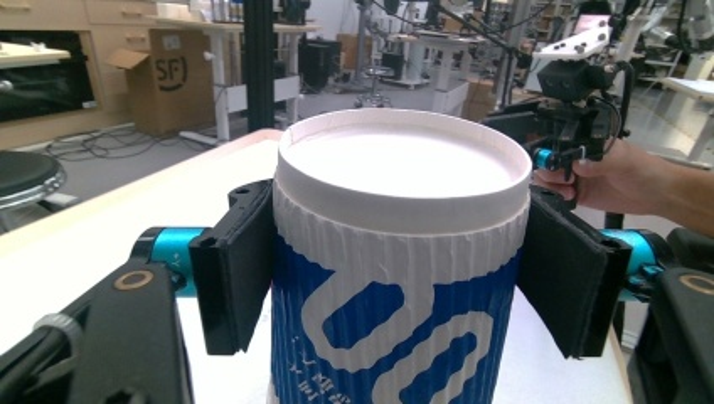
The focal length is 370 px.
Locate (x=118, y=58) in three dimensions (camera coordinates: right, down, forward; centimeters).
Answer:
(-147.0, -88.4, 223.1)

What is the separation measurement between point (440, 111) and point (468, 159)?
270.7cm

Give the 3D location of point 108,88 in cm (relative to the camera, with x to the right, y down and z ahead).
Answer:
(-165.9, -75.5, 241.7)

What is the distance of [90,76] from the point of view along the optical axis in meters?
2.325

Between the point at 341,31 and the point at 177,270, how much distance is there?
4.965 metres

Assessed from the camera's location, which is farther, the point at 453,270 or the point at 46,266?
the point at 46,266

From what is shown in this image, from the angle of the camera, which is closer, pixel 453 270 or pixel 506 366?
pixel 453 270

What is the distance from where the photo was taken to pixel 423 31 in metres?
1.548

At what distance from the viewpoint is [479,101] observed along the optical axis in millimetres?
3199

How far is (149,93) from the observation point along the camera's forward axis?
7.373 feet

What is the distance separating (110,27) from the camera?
233.7 centimetres

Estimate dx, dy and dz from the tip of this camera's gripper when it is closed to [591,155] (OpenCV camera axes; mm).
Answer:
(172, -43, 168)

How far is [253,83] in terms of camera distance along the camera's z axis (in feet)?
4.516

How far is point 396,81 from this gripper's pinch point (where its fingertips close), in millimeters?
4950

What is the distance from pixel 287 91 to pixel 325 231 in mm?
2659

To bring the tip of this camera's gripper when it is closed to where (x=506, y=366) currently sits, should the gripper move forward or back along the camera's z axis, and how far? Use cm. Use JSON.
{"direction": "forward", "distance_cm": 15.0}

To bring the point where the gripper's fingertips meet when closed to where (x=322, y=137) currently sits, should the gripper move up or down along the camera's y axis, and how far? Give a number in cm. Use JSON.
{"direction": "up", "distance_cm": 2.5}

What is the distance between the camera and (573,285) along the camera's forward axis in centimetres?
7.5

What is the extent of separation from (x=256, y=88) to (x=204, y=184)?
1.007m

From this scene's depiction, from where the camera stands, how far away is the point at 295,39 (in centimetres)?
262.7

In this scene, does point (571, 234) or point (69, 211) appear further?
point (69, 211)

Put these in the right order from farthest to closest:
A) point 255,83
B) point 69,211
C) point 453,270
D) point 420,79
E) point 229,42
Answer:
point 420,79 > point 229,42 > point 255,83 > point 69,211 > point 453,270

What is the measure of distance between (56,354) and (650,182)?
0.409 metres

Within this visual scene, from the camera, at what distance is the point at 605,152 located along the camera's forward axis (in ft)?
0.947

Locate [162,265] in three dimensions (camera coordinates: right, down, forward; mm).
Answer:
(-39, 13, 73)

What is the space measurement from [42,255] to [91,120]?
8.458 ft

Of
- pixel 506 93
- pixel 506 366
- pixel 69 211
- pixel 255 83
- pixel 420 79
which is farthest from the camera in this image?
pixel 420 79
